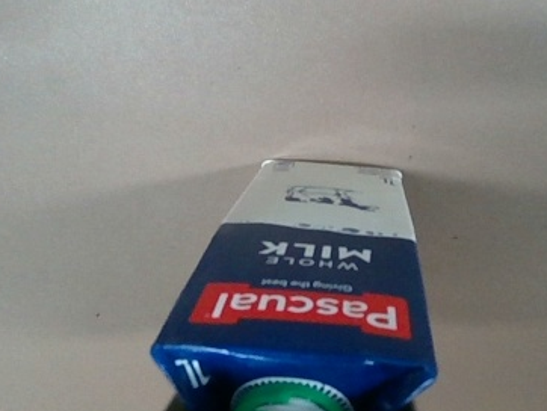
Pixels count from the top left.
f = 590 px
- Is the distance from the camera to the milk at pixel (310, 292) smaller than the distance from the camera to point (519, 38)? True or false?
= true
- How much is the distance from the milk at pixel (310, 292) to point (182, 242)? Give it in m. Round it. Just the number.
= 0.19
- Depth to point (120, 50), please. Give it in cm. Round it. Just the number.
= 31
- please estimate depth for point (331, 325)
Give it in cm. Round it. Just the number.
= 15
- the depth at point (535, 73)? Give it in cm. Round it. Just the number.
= 29
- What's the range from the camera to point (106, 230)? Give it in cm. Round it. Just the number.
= 34
